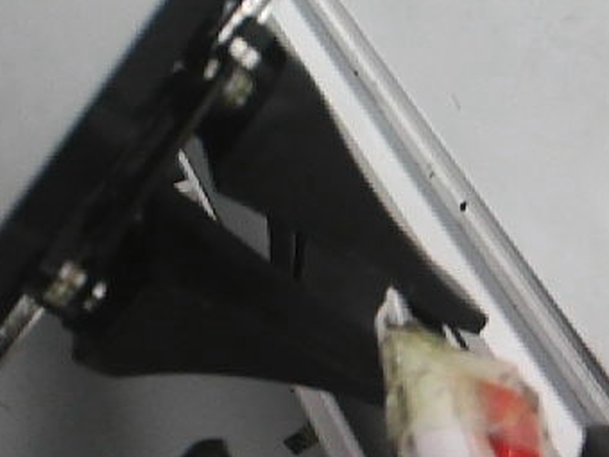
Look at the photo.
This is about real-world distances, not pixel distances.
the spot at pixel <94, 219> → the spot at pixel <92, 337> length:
2.5 centimetres
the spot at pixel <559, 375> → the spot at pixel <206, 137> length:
20.7 centimetres
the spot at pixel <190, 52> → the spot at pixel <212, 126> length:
1.4 centimetres
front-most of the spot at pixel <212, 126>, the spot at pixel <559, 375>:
the spot at pixel <212, 126>
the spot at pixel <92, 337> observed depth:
15.1 centimetres
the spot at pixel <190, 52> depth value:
13.2 centimetres
